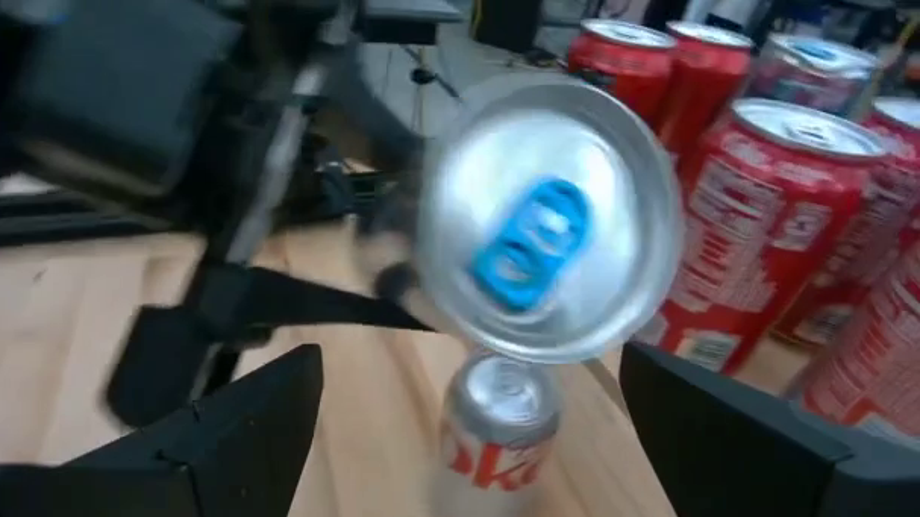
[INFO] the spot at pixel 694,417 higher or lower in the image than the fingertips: lower
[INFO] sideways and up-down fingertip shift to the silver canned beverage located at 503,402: right: 2.7 centimeters; down: 9.6 centimeters
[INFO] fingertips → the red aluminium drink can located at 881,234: 23.5 centimeters
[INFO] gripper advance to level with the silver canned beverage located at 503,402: 12.1 centimeters
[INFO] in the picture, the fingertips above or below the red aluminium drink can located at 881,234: below
